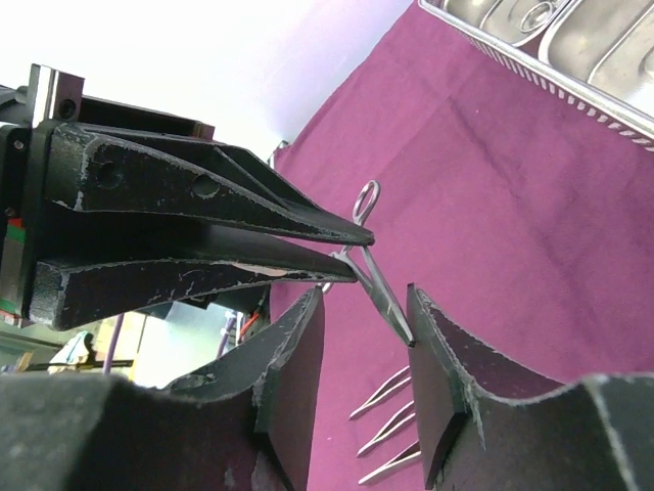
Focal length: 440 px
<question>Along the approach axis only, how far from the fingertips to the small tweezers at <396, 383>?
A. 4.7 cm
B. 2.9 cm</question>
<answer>A.</answer>
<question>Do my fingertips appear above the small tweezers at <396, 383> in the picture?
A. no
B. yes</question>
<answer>B.</answer>
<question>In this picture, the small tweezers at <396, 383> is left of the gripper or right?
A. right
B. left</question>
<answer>A.</answer>
